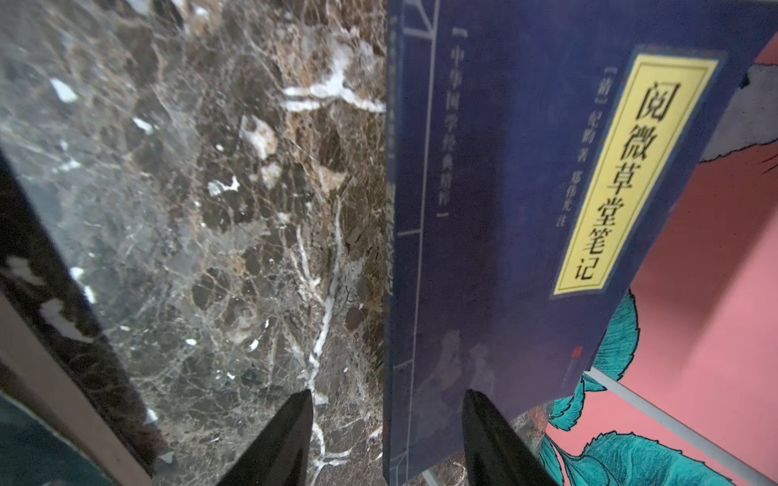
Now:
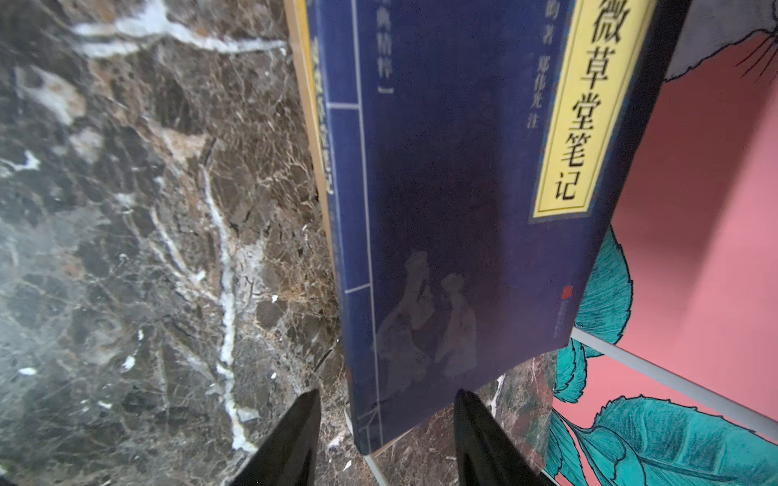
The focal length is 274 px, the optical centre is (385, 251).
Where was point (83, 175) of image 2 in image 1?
[262, 197]
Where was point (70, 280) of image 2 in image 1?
[234, 275]
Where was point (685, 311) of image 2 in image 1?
[684, 363]
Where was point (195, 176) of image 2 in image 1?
[332, 204]
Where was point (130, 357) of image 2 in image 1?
[256, 340]
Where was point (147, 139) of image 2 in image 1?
[308, 173]
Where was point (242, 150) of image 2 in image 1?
[367, 186]
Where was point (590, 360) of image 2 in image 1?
[588, 393]
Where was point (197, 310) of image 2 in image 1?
[307, 309]
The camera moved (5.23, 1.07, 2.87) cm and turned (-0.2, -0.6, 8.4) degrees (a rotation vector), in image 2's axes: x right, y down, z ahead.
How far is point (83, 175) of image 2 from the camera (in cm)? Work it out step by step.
Match in image 1: (262, 197)
Lens distortion: small
With the camera's turn undone = (262, 197) rotated by (0.2, 0.6, -8.4) degrees = (259, 215)
Parallax in x = 259 - 83 = 176 px
Pixels from centre = 259 - 385 = -126 px
Depth = (focal length * move right - pixels from centre * move ahead) / parallax = (274 * 5.23 - (-126) * 2.87) / 176 = (1433.02 - (-361.62)) / 176 = 1794.64 / 176 = 10.2 cm
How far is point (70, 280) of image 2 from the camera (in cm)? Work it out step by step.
Match in image 1: (234, 275)
Lens distortion: small
With the camera's turn undone = (234, 275) rotated by (0.2, 0.6, -8.4) degrees = (243, 295)
Parallax in x = 243 - 70 = 173 px
Pixels from centre = 243 - 385 = -142 px
Depth = (focal length * move right - pixels from centre * move ahead) / parallax = (274 * 5.23 - (-142) * 2.87) / 173 = (1433.02 - (-407.54)) / 173 = 1840.56 / 173 = 10.6 cm
